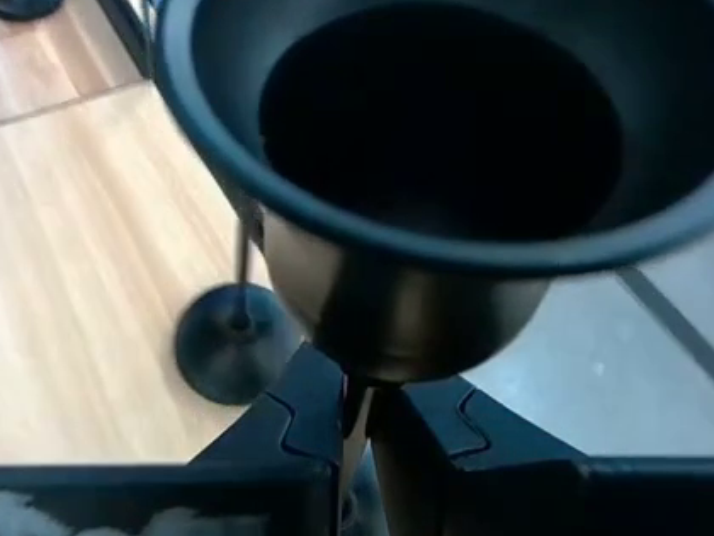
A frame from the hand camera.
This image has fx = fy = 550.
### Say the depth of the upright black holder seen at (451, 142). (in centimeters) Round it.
around 9 centimeters

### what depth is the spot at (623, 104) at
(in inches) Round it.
around 3 inches

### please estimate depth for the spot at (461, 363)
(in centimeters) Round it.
around 7 centimeters

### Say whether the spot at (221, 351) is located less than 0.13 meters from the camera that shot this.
no

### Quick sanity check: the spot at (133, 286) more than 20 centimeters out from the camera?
yes

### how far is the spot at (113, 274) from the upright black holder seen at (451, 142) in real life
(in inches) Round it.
around 10 inches

